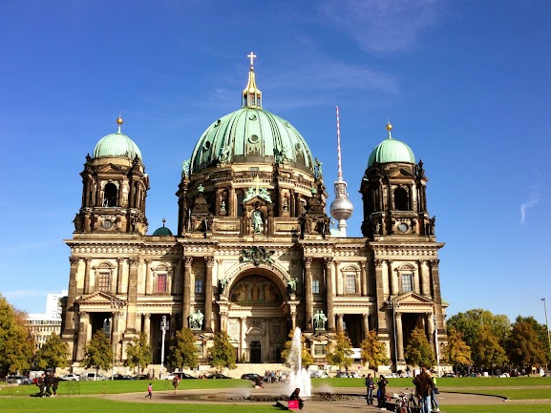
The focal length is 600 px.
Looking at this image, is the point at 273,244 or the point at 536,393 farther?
the point at 273,244

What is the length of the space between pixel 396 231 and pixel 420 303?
32.8 feet

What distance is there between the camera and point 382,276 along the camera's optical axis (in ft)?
250

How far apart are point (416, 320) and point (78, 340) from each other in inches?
1645

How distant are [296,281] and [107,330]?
24.1 meters

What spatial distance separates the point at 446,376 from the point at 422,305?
29.4ft

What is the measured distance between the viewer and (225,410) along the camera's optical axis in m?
25.6

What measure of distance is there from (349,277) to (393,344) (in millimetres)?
10039

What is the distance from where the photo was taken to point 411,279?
7655 cm

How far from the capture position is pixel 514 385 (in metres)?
46.7

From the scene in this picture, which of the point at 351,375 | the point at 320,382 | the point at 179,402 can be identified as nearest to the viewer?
the point at 179,402

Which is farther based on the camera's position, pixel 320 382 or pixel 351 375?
pixel 351 375

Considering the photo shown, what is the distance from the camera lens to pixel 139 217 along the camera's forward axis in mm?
78522

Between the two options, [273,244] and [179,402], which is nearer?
[179,402]

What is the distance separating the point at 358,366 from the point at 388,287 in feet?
36.8

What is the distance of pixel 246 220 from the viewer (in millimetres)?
79072

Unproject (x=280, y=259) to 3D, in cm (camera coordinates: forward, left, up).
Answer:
(7721, -62, -694)

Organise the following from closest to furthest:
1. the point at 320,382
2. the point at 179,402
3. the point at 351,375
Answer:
the point at 179,402 → the point at 320,382 → the point at 351,375

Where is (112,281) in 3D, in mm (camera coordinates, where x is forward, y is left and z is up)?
(73730, 20289, -9384)

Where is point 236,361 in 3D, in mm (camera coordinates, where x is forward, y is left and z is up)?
(76049, 5001, -19890)

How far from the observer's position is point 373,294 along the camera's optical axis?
7603cm

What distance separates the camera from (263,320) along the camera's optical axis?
79.4 m

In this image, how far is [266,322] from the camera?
7930 centimetres
